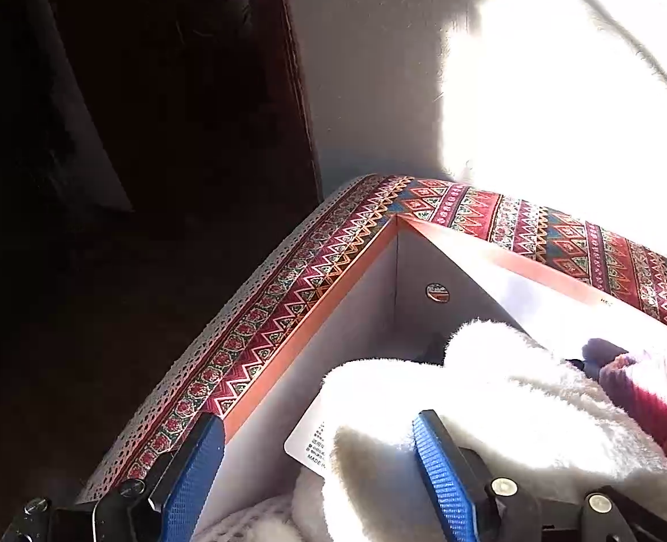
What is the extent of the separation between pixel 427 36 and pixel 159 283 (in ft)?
3.40

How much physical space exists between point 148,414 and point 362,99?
1.910 ft

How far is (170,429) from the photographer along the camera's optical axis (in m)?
0.24

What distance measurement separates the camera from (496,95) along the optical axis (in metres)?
0.46

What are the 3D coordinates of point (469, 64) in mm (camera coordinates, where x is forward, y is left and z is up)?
(448, -210, 326)

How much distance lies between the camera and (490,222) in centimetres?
40.2

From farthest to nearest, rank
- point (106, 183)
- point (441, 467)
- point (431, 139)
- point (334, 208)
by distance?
point (106, 183) > point (431, 139) > point (334, 208) > point (441, 467)

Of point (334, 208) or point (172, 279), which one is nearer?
point (334, 208)

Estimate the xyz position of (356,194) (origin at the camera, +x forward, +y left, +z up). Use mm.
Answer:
(482, -33, 107)

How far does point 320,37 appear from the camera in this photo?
0.52 m

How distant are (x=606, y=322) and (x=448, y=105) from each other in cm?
43.9

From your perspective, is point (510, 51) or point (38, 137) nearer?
point (510, 51)

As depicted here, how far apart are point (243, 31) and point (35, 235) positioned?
1410 millimetres

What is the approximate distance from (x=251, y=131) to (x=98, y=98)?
2.039 feet

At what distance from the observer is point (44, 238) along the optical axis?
49.99 inches

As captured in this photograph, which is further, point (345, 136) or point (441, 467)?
point (345, 136)

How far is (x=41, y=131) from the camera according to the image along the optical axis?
3.310ft

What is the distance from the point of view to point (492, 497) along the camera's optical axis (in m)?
0.06

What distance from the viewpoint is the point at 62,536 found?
0.04 meters

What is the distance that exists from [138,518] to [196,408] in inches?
8.47

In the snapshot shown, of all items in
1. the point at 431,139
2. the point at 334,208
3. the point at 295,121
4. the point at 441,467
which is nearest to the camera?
the point at 441,467

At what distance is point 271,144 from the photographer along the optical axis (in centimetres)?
77.2

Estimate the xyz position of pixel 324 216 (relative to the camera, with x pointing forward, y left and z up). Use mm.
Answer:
(448, 10, 70)
